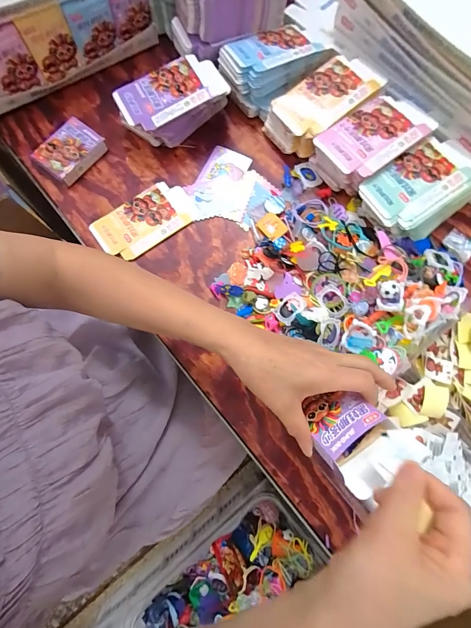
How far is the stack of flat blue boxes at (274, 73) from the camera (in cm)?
49.6
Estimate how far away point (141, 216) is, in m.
0.471
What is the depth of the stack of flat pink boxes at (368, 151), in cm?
46.6
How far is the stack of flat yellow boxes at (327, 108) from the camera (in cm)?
48.8
